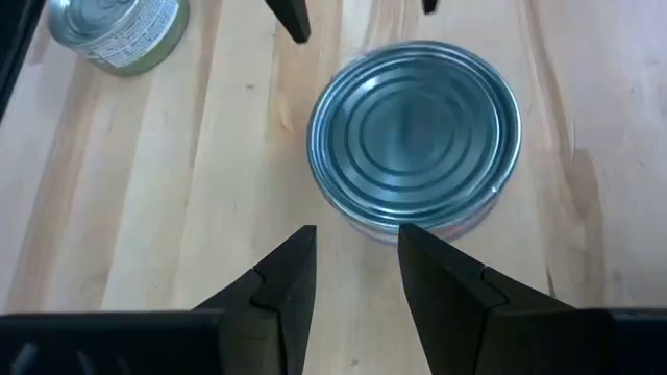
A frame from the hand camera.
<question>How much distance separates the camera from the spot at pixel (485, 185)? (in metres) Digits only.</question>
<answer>0.125</answer>
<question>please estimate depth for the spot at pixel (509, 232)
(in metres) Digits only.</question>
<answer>0.139</answer>
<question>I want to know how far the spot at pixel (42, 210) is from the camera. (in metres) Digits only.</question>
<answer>0.218</answer>
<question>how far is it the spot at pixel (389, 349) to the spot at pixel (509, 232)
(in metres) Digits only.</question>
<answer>0.069</answer>
